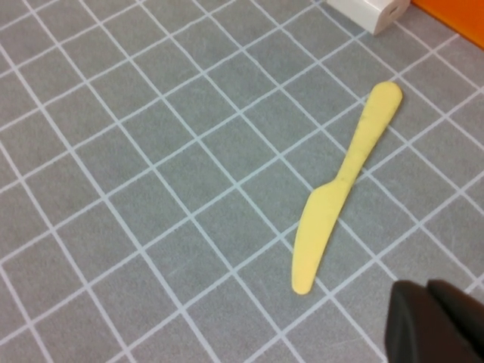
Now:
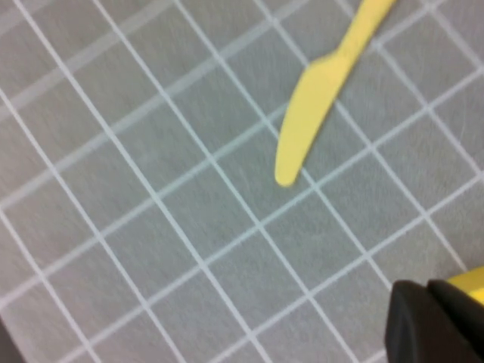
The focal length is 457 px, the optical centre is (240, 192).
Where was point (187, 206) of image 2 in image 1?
[211, 316]
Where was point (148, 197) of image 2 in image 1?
[175, 309]
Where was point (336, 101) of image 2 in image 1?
[339, 219]
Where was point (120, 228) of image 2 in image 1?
[147, 340]
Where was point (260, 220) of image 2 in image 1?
[281, 329]
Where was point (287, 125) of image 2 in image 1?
[300, 240]
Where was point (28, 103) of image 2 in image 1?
[68, 228]
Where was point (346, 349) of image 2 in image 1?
out of view
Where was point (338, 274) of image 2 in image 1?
out of view
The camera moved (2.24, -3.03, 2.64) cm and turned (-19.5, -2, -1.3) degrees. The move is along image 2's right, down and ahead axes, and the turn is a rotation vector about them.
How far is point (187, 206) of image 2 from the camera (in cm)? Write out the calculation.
Match in image 1: (211, 316)
Lens distortion: small
Corrected for the turn = (211, 316) rotated by (19.5, 2, 1.3) degrees = (227, 157)
Disparity in y = 157 - 206 = -49 px
Pixels from centre = 157 - 192 = -35 px
Depth = (focal length · move down - pixels from centre · move ahead) / disparity = (457 · (-3.03) - (-35) · 2.64) / (-49) = (-1384.71 - (-92.4)) / (-49) = -1292.31 / (-49) = 26.4 cm
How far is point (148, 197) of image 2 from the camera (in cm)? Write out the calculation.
Match in image 1: (175, 309)
Lens distortion: small
Corrected for the turn = (175, 309) rotated by (19.5, 2, 1.3) degrees = (192, 149)
Disparity in y = 149 - 197 = -48 px
Pixels from centre = 149 - 192 = -43 px
Depth = (focal length · move down - pixels from centre · move ahead) / disparity = (457 · (-3.03) - (-43) · 2.64) / (-48) = (-1384.71 - (-113.52)) / (-48) = -1271.19 / (-48) = 26.5 cm
